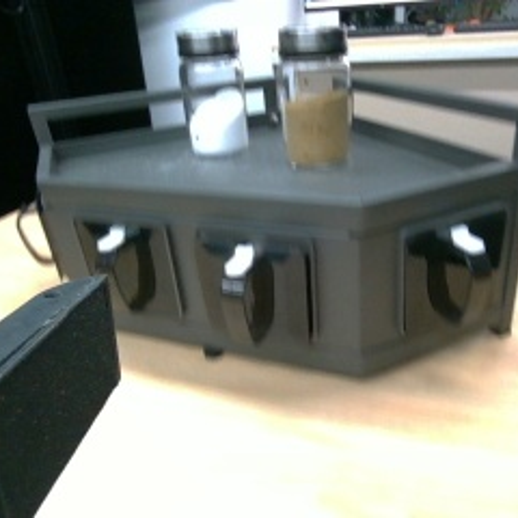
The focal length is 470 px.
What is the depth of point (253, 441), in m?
0.237
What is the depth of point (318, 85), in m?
0.392
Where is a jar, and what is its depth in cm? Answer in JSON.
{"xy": [210, 48], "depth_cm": 43.8}
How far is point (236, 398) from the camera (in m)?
0.266
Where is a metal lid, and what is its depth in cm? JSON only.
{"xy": [301, 39], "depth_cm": 38.3}
